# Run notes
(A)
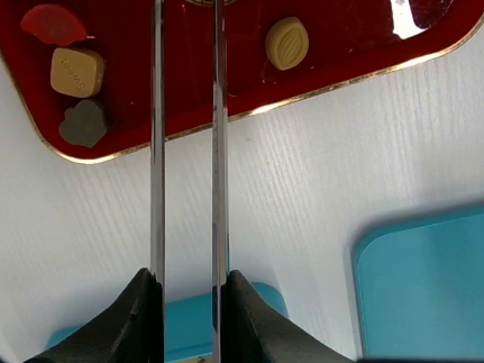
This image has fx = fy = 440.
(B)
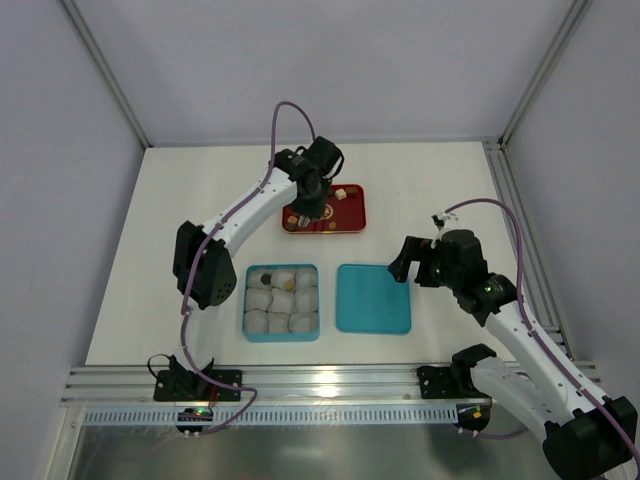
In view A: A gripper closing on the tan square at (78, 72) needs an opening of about 3 cm.
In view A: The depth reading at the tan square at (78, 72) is 24 cm.
